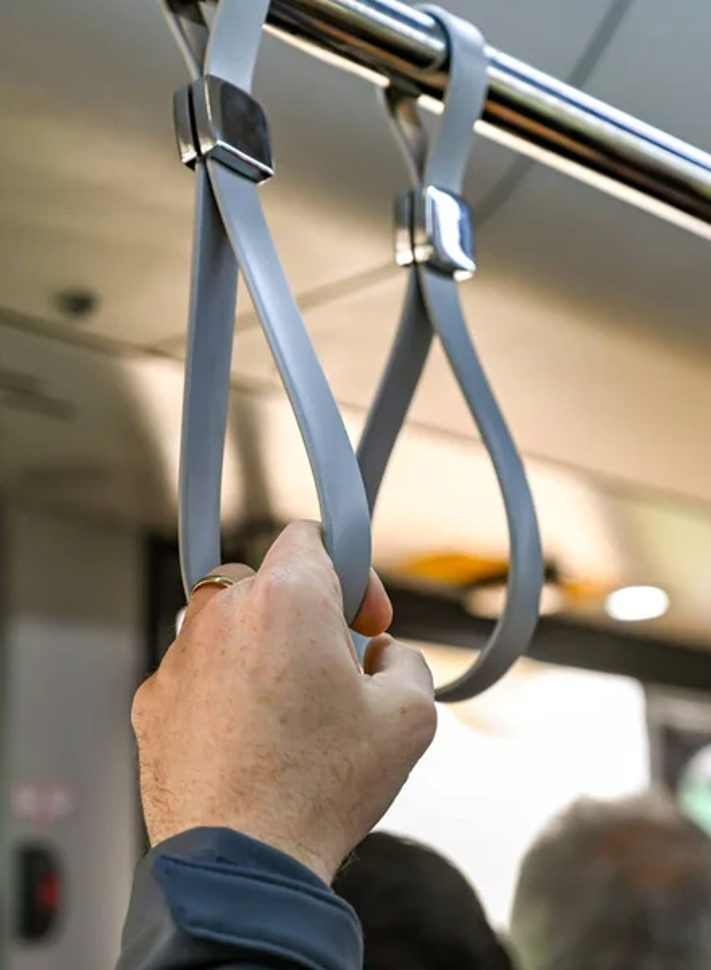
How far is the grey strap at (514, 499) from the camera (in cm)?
63.8
